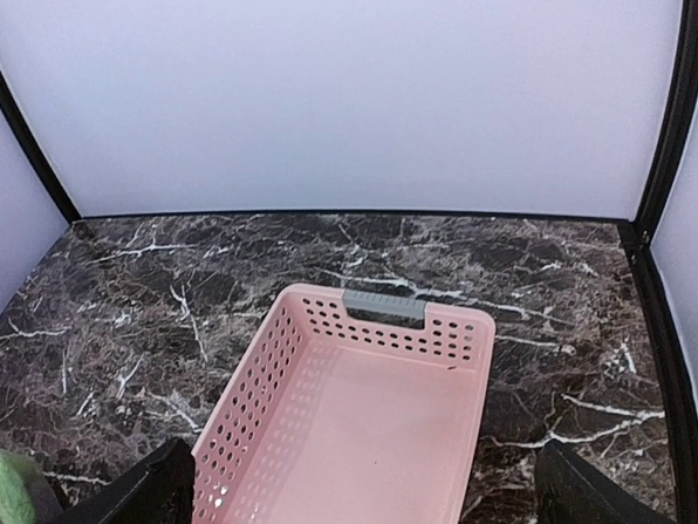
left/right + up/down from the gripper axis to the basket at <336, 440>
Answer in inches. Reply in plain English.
To center the basket at <336, 440> on the tool axis, the gripper moves 1.1 in to the left and 8.6 in down.

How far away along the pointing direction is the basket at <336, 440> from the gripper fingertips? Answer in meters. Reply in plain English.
The approach-axis offset between the TCP and the basket at <336, 440> is 0.190 m.

